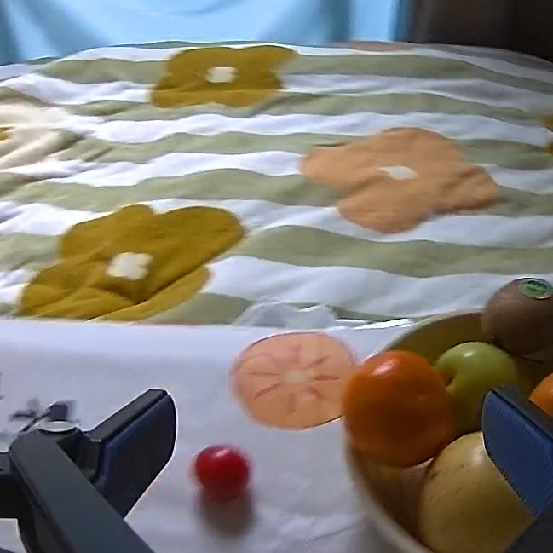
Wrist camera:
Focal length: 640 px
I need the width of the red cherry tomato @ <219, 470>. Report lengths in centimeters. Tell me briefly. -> A grasp on the red cherry tomato @ <219, 470> requires a jaw opening of about 3.1 cm.
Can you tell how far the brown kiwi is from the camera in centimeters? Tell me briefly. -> The brown kiwi lies at roughly 36.3 cm from the camera.
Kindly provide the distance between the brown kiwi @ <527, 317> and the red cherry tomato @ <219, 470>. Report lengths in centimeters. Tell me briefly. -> The distance of the brown kiwi @ <527, 317> from the red cherry tomato @ <219, 470> is about 19.7 cm.
